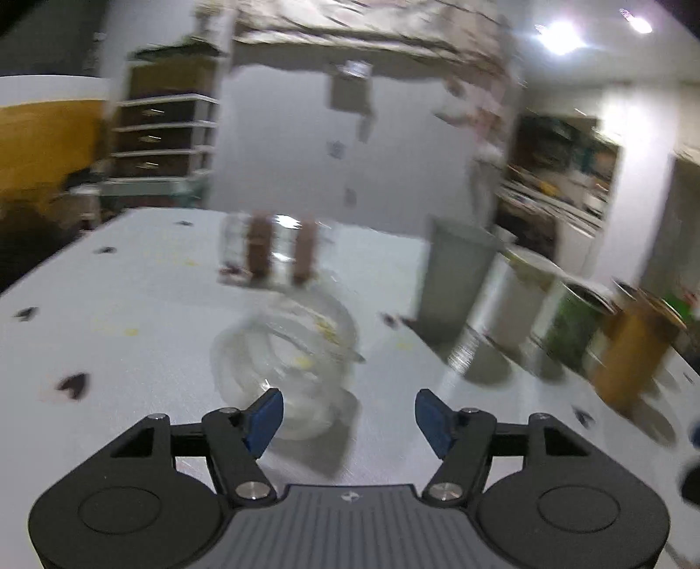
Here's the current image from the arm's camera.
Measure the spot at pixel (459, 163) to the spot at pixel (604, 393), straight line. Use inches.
42.9 inches
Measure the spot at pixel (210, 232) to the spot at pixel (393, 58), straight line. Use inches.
38.2 inches
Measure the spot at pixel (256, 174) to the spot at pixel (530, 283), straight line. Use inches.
43.6 inches
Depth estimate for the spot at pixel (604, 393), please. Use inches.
10.7 inches
